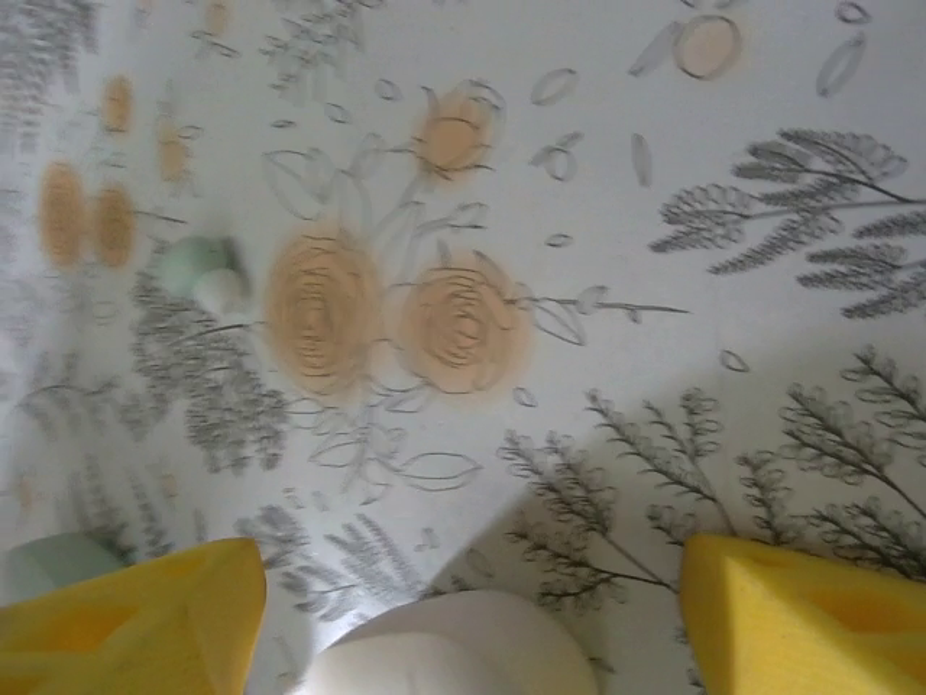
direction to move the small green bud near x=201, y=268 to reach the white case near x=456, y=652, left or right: right
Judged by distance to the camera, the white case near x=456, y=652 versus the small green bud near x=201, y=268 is closer.
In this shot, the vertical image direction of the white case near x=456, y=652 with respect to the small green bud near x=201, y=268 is down.
